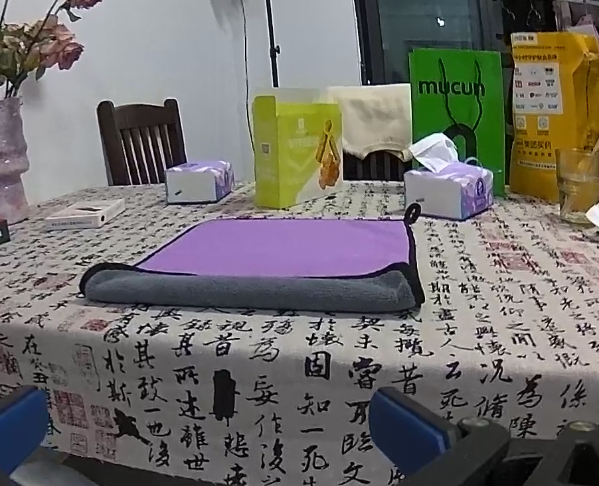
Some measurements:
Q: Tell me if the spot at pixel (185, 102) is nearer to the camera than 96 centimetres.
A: No
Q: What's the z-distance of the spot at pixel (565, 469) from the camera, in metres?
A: 0.071 metres
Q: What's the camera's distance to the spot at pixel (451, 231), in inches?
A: 24.8 inches
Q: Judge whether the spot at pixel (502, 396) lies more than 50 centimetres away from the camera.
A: No
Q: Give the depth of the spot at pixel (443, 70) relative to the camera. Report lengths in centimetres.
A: 84.4 centimetres
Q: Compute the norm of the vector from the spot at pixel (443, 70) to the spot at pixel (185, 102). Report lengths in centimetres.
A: 119.1 centimetres
